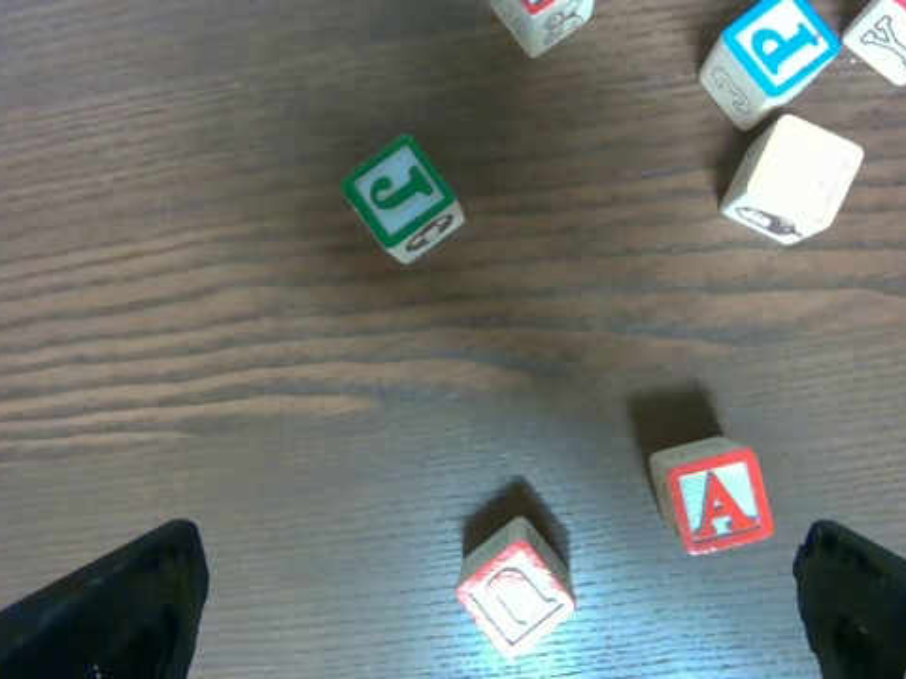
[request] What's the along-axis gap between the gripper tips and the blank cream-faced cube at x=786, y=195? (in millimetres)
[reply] 133mm
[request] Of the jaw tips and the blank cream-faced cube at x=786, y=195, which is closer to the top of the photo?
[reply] the blank cream-faced cube at x=786, y=195
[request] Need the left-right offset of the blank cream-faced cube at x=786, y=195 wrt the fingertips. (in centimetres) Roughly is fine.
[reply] right by 10cm
